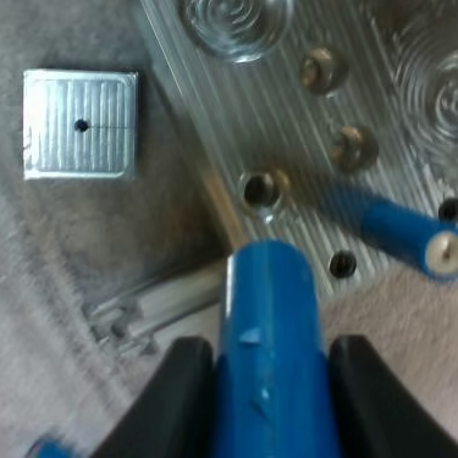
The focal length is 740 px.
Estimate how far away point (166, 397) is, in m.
0.089
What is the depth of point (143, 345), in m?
0.298
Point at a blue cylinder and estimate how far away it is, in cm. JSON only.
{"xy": [275, 412], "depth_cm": 9.0}
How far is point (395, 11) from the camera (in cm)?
26.3
